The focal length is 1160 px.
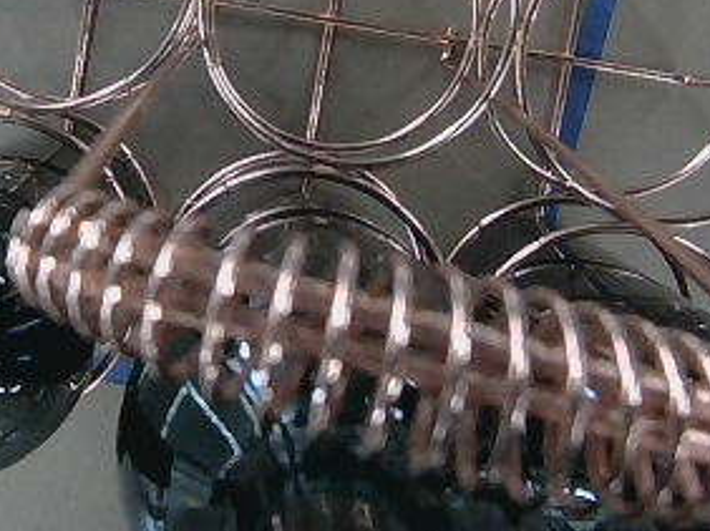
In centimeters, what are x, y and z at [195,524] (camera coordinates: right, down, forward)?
(-2.0, 3.2, 14.7)

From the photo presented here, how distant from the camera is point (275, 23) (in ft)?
1.363

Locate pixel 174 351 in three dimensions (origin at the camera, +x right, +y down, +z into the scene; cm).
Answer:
(-1.7, 0.8, 11.1)

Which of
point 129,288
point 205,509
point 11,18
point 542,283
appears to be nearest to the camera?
point 129,288

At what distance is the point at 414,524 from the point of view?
0.483ft

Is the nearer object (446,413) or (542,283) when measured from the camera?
(446,413)

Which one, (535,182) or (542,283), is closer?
(542,283)

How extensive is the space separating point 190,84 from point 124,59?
2.6 centimetres

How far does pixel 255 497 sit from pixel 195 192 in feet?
0.920

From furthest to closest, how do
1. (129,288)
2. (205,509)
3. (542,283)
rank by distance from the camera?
(542,283)
(205,509)
(129,288)

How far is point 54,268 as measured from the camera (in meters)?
0.112

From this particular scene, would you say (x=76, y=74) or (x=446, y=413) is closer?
(x=446, y=413)

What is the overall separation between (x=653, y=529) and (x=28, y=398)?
0.441ft

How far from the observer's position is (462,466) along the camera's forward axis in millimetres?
114

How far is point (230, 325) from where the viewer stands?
108mm

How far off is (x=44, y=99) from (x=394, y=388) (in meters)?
0.333

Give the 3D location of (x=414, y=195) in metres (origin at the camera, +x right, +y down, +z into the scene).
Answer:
(0.021, -0.026, 0.428)

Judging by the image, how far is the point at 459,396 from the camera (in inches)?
4.33

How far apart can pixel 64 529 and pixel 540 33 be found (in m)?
0.257

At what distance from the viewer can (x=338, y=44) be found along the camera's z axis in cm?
41.8

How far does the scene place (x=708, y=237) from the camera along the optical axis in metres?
0.441

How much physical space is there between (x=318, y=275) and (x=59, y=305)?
0.025m

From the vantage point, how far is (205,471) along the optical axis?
18.2 centimetres
